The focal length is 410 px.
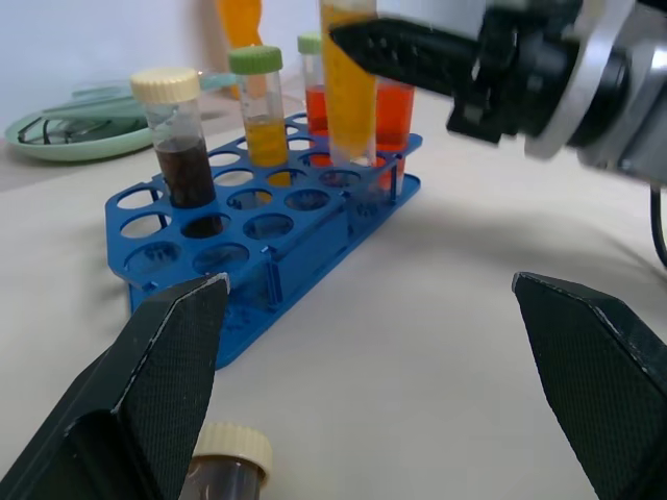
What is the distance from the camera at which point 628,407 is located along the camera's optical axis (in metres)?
0.06

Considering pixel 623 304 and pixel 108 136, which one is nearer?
pixel 623 304

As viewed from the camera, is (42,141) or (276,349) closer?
(276,349)

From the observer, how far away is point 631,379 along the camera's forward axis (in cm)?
6.3

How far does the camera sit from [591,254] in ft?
0.88

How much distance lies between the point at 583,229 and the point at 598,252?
0.092ft

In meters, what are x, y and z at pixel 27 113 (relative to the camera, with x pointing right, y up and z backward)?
(-0.384, 0.172, -0.510)

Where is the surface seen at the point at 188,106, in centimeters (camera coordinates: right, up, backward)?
(-7.7, 7.7, -21.8)

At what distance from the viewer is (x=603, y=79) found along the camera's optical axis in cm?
17.9

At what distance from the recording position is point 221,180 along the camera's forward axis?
308mm

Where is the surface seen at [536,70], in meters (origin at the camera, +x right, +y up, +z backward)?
(0.089, 0.079, -0.178)

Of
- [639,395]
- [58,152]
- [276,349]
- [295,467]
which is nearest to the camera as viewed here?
[639,395]

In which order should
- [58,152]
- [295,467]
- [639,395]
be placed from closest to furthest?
[639,395], [295,467], [58,152]

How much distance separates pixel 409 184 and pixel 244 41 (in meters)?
0.37

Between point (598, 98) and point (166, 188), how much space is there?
239 mm

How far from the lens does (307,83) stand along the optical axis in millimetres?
333

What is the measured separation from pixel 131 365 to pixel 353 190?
0.22 meters

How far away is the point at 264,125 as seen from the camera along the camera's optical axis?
0.942 feet

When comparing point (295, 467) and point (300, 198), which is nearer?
point (295, 467)

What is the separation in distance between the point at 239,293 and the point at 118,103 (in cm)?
37.2

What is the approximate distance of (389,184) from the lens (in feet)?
1.05

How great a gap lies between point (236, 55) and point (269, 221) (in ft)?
0.37

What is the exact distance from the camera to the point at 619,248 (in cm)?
27.2
